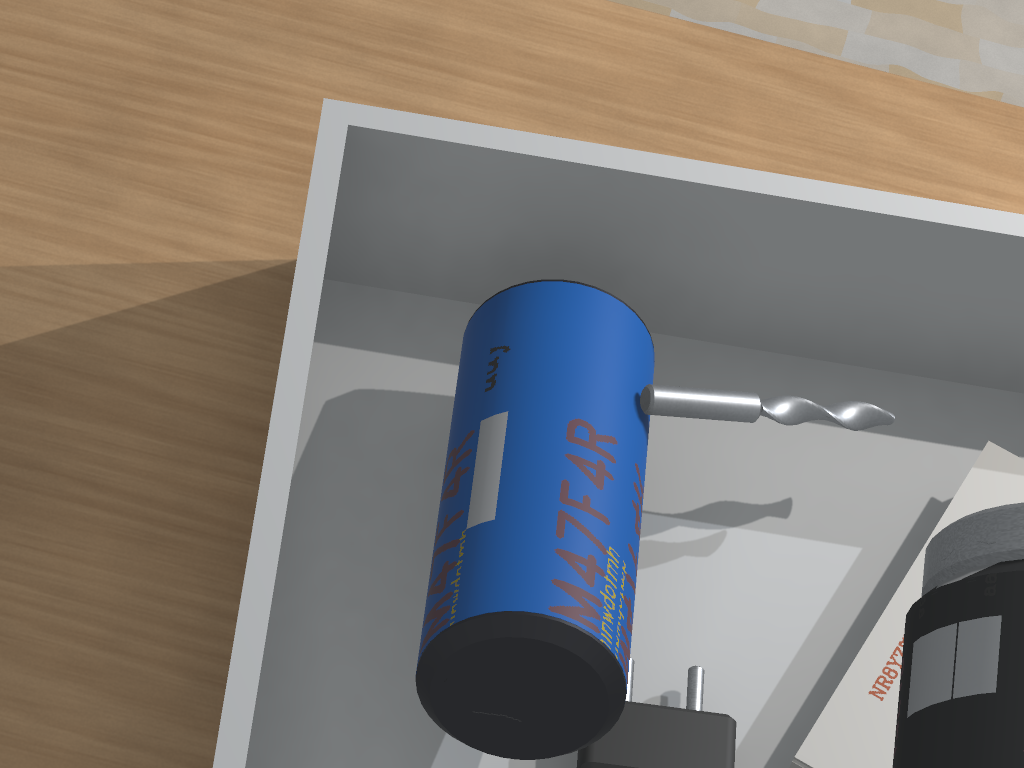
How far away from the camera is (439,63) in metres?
1.120

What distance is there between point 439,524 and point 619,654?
0.066 metres

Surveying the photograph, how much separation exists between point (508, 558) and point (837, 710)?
108 millimetres

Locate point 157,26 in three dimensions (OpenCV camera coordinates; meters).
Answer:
(-0.105, -0.106, 1.113)

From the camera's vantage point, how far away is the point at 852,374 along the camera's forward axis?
1.074 meters

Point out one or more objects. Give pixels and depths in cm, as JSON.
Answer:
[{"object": "charger", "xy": [665, 734], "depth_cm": 98.2}]

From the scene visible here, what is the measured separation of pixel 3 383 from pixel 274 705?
12.5 cm

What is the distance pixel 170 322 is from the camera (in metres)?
1.055

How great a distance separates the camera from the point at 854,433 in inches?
41.83

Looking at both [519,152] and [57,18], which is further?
[57,18]

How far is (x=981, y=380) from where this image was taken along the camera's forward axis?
3.528 feet

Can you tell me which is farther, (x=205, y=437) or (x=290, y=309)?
(x=205, y=437)

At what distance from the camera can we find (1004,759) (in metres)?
0.860

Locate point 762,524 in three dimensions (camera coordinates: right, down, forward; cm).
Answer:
(6.9, 3.9, 104.1)

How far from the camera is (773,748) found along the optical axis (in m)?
1.002

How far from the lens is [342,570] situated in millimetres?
1014

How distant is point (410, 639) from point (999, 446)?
0.604 ft

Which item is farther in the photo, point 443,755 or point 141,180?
point 141,180
